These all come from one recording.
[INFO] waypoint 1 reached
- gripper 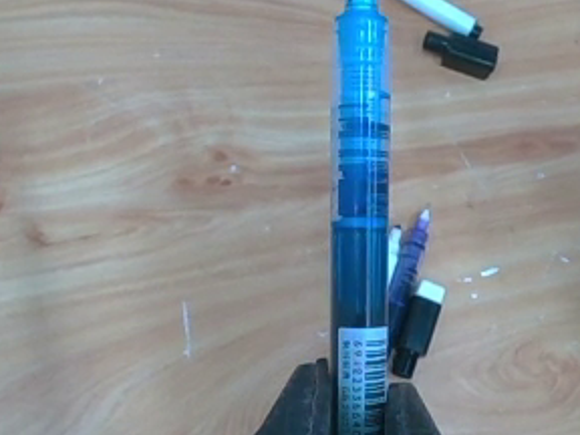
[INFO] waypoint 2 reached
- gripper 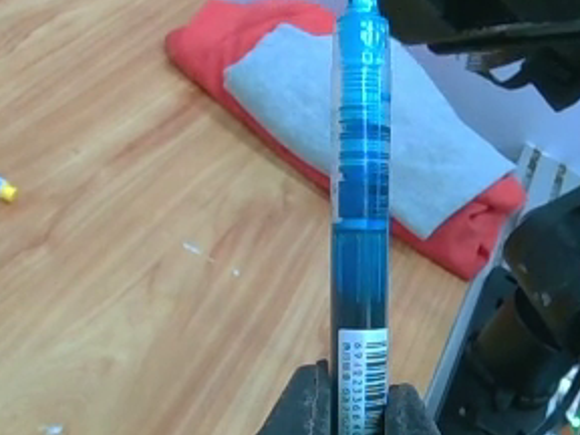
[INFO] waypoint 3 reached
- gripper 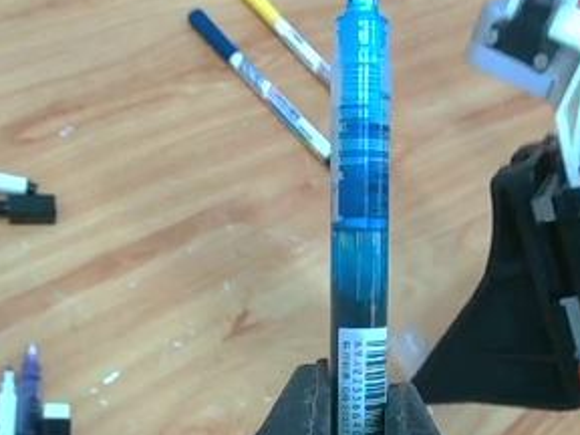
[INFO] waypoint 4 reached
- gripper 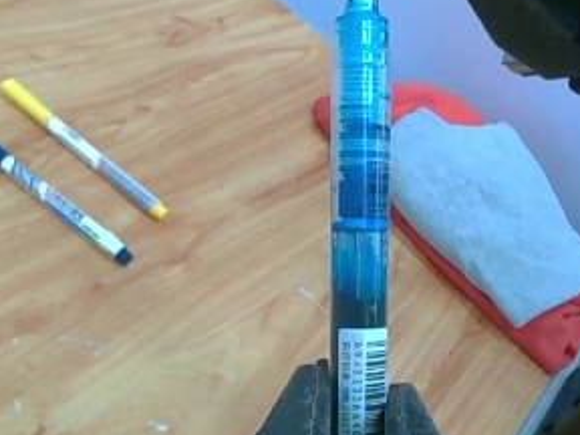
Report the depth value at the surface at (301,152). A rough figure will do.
67 centimetres.
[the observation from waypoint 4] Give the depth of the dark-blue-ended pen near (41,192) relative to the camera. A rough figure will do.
Close to 51 centimetres.
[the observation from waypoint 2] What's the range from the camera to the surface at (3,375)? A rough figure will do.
Estimated at 41 centimetres.
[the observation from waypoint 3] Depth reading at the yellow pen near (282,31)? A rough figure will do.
Approximately 56 centimetres.
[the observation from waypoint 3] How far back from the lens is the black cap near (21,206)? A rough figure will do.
About 41 centimetres.
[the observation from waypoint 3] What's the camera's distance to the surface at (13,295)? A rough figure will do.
Approximately 40 centimetres.
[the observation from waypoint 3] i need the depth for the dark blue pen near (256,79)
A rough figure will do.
It's about 53 centimetres away.
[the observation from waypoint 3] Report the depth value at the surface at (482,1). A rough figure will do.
Somewhere near 68 centimetres.
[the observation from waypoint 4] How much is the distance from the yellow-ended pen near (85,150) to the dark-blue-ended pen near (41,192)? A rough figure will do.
roughly 5 centimetres
